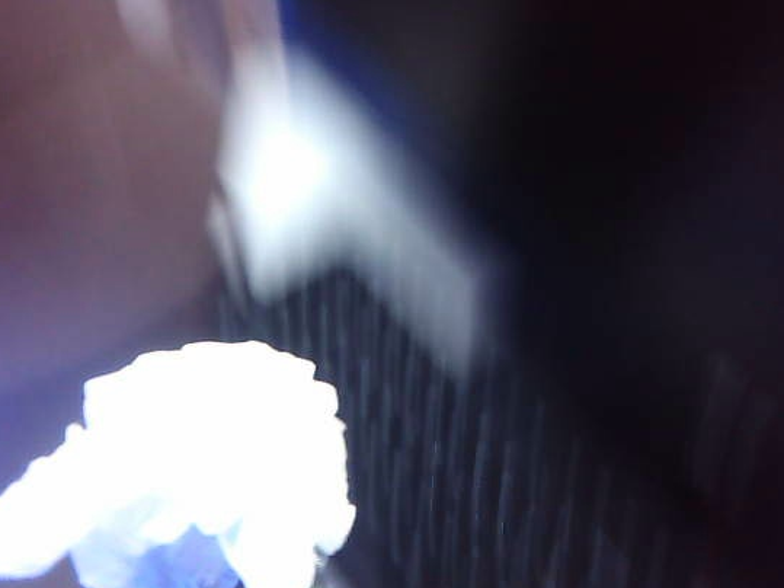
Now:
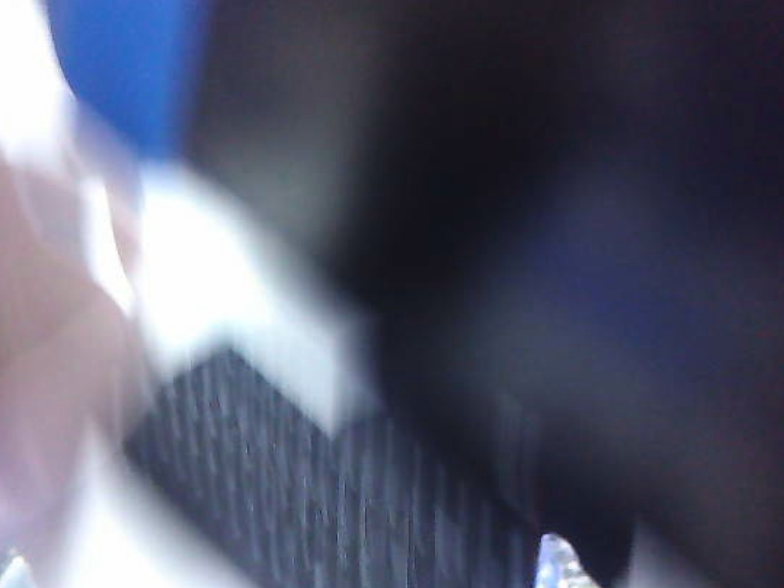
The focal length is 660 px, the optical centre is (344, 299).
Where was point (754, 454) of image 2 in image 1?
out of view
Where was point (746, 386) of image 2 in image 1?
out of view
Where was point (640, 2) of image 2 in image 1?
out of view
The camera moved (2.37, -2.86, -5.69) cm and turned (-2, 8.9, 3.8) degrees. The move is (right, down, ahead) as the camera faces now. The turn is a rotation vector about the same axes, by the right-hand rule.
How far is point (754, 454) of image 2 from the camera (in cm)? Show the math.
Match in image 1: out of view, so can't triangulate
Depth by eye: about 28.9 cm
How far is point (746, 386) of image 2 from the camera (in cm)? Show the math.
Match in image 1: out of view, so can't triangulate
Depth by eye: about 27.5 cm
